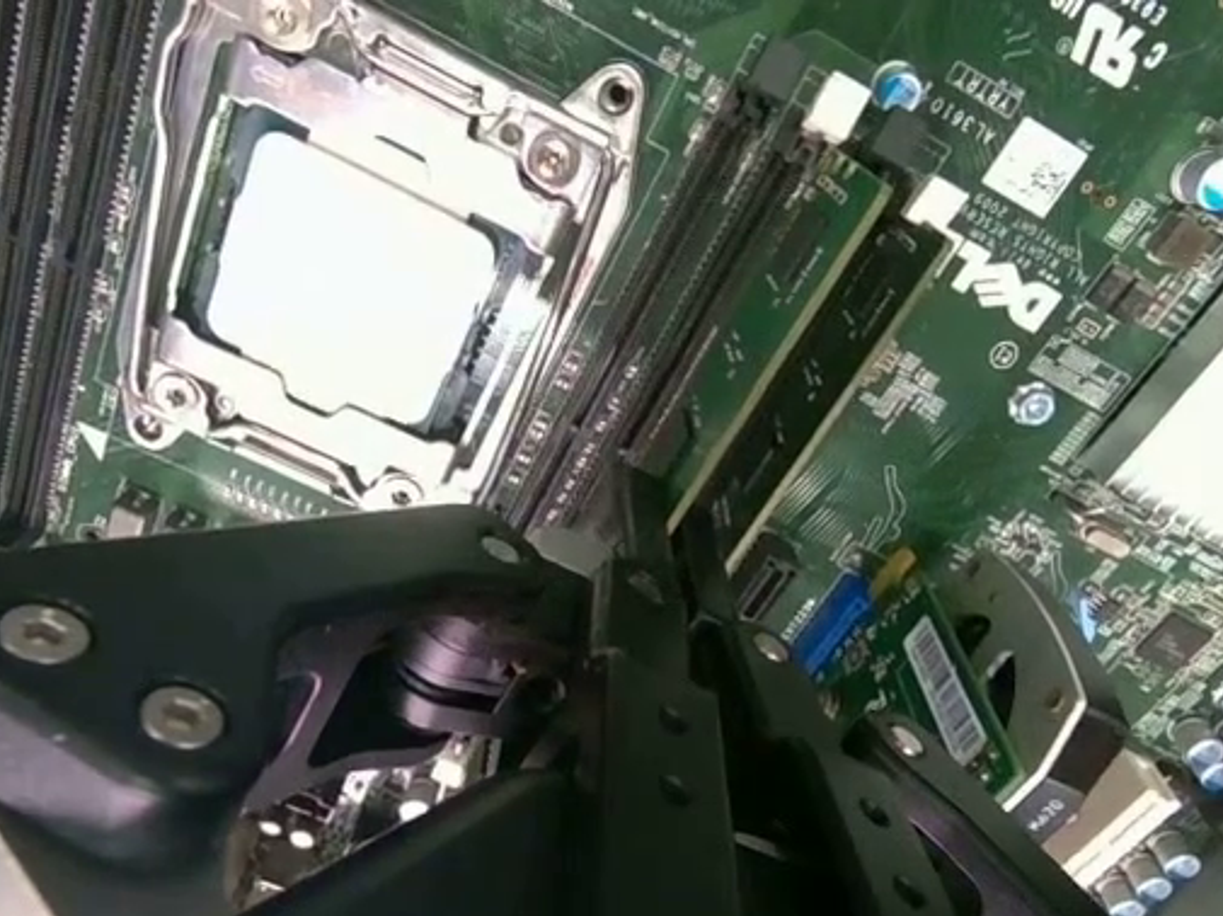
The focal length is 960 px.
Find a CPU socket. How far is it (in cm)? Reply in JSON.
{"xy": [379, 231], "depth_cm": 16.2}
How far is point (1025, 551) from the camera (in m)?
0.194
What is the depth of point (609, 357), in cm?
17.7
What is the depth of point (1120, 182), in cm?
15.8
